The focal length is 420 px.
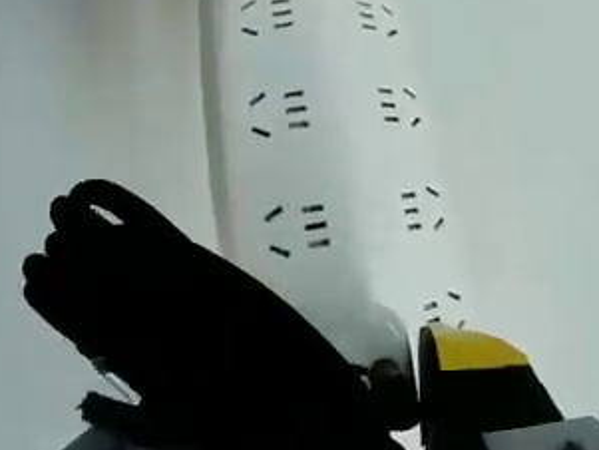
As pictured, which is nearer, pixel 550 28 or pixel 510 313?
pixel 510 313

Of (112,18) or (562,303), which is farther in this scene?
(562,303)

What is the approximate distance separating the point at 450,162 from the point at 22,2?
0.273 meters

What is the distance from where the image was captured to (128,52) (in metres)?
0.196

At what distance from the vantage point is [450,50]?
246mm

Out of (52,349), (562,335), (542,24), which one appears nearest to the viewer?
(52,349)

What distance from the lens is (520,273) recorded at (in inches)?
9.26

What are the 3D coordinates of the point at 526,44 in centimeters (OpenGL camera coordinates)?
(17.4, 13.4, -26.6)

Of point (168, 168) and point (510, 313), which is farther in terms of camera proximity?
point (510, 313)

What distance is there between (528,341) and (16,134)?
0.313m

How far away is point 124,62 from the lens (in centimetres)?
19.5

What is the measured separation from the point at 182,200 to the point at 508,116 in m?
0.212

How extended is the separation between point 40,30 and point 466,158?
10.26 inches

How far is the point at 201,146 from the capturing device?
0.660 feet

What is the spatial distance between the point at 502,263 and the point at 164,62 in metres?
0.224

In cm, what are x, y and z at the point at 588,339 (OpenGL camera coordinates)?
(20.2, -9.4, -24.5)

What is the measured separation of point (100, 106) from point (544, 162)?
279 mm

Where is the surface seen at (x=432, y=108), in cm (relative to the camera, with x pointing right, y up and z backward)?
(7.9, 6.8, -23.5)

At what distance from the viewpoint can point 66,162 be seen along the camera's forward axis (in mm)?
183

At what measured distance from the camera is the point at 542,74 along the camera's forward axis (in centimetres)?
26.7

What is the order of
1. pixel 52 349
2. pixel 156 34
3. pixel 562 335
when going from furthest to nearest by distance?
pixel 562 335 → pixel 156 34 → pixel 52 349

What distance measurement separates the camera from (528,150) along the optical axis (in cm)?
25.1

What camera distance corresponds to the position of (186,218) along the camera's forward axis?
0.195 metres
